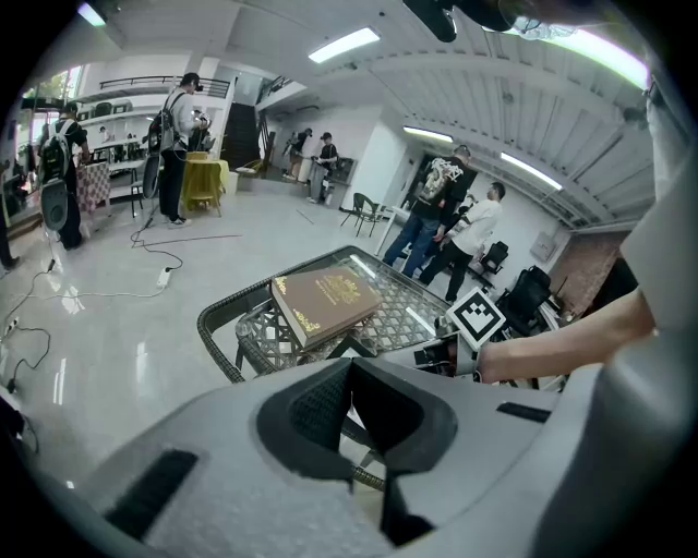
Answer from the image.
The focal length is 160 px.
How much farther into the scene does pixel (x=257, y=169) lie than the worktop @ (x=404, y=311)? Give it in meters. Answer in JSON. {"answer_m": 2.28}
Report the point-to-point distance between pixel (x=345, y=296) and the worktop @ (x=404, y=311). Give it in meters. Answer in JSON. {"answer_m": 0.23}
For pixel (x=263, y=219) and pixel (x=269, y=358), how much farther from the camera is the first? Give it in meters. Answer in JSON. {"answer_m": 1.90}
